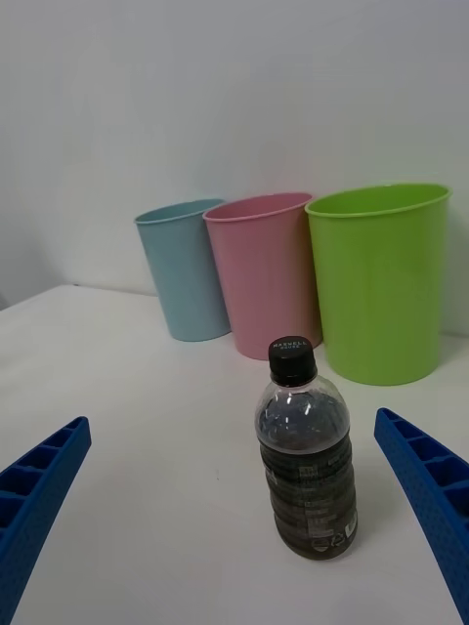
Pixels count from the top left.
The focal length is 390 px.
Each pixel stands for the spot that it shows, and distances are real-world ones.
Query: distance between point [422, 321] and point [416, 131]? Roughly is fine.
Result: 24 cm
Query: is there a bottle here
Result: Yep
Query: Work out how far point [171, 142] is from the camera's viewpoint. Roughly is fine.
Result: 71 cm
